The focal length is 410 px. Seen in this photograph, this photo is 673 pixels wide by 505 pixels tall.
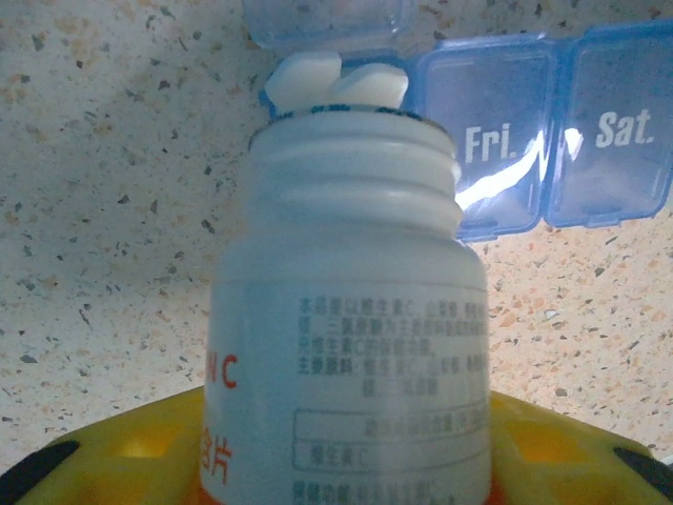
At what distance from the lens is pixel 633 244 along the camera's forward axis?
4.73 inches

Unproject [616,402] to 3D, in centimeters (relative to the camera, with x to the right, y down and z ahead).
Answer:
(10.3, 5.5, 14.9)

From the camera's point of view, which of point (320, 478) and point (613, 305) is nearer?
point (320, 478)

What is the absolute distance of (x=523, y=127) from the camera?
0.08 metres

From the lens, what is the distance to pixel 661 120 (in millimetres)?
83

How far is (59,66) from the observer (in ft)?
0.30

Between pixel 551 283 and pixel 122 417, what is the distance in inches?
4.63

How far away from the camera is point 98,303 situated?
0.385 ft

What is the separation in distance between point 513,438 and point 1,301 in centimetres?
13.5

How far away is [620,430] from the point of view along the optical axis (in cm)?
15.5

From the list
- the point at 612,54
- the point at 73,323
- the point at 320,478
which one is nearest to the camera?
the point at 320,478

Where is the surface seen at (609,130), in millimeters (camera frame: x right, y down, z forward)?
(56, -25, 83)

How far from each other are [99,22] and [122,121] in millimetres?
21

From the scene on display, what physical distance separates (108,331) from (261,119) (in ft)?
0.26

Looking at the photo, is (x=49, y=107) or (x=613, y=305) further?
(x=613, y=305)

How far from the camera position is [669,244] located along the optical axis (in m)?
0.12

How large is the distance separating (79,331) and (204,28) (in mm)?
93

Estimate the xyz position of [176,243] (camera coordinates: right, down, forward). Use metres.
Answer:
(-0.044, -0.002, 0.111)

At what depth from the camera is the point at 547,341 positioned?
0.13 m

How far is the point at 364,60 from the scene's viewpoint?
0.309 feet

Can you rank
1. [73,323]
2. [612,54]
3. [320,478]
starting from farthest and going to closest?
[73,323] → [612,54] → [320,478]
